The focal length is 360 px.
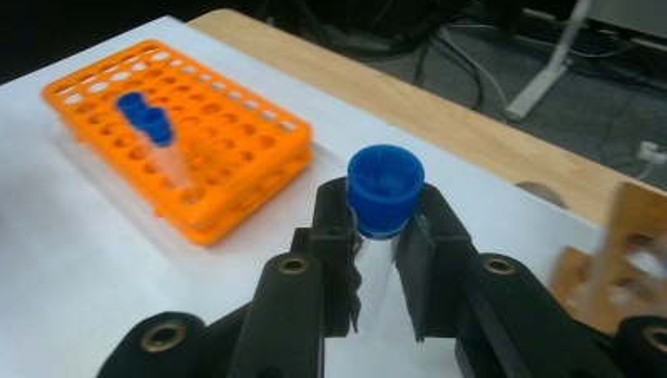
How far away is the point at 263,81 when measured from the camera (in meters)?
0.420

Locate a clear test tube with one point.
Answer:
(373,283)

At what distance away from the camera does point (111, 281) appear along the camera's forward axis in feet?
0.866

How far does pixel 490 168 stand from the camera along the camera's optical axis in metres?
0.352

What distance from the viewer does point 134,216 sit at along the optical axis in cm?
30.1

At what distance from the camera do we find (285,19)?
1.495 metres

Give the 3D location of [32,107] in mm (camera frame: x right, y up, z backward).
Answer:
(-331, 89, -402)

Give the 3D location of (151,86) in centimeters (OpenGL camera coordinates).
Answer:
(-16.9, 9.6, -33.8)

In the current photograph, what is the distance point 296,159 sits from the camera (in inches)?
12.16

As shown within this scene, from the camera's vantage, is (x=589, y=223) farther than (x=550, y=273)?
Yes

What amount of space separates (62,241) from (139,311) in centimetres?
10.0

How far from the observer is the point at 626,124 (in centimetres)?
128.5

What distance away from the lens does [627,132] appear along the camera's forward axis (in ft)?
4.136

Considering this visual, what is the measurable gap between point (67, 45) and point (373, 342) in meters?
1.040

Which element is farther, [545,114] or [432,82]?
[432,82]

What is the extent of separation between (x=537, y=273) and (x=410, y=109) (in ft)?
0.742

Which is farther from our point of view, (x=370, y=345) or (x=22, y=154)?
(x=22, y=154)

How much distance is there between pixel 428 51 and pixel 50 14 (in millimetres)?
1377
